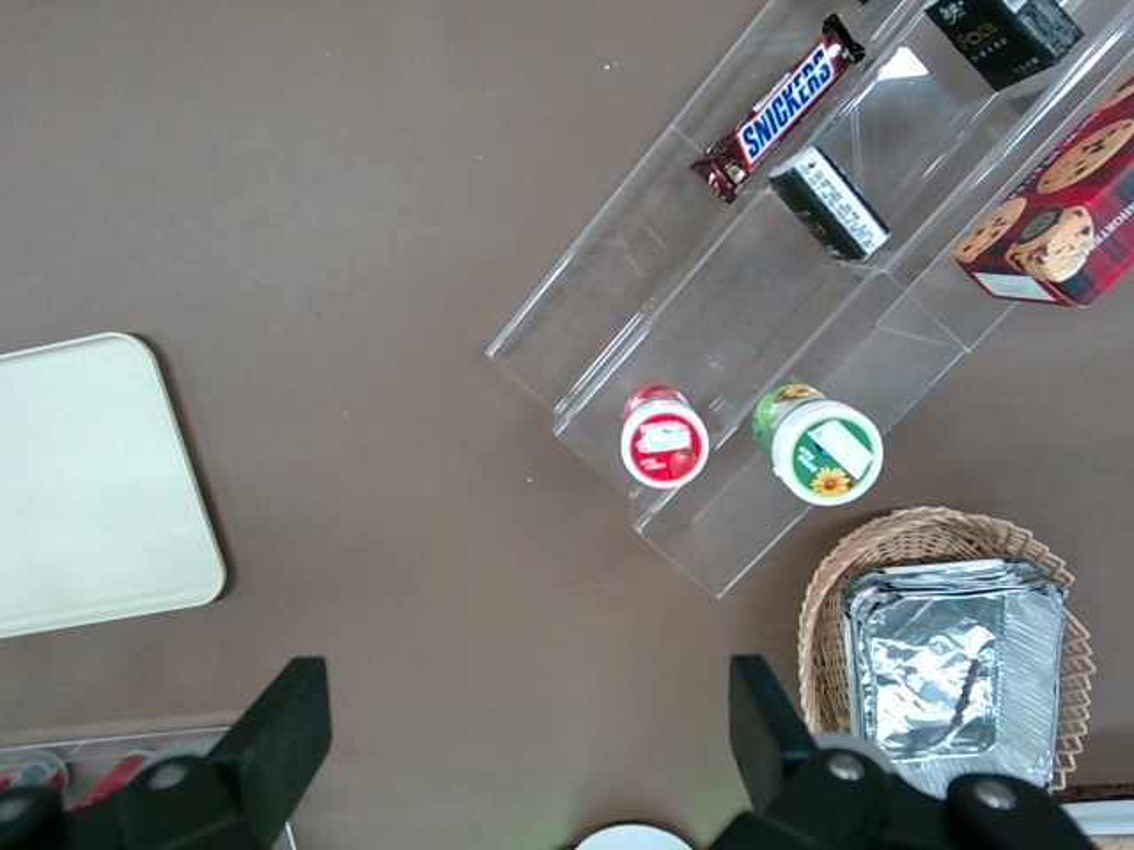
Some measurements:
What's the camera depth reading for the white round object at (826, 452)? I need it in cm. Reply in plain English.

Relative to the camera, the white round object at (826, 452) sits at a depth of 35.8 cm.

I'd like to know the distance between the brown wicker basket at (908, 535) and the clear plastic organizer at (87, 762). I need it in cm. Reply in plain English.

As the crow flies, the brown wicker basket at (908, 535) to the clear plastic organizer at (87, 762) is 83.6 cm.

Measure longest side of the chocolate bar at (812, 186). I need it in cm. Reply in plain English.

In real life, the chocolate bar at (812, 186) is about 7.6 cm long.

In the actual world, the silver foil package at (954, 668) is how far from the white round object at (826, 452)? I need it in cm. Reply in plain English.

Measured point to point, the silver foil package at (954, 668) and the white round object at (826, 452) are 33.3 cm apart.

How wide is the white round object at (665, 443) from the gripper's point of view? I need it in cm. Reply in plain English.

In reality, the white round object at (665, 443) is 5.5 cm wide.

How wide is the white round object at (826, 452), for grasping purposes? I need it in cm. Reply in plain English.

The physical width of the white round object at (826, 452) comes out to 5.7 cm.

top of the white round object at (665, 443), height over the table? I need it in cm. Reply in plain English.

Measured up from the table, the highest point of the white round object at (665, 443) is at 17.2 cm.

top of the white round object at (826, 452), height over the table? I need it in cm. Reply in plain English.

The top of the white round object at (826, 452) is 23.3 cm above the table.

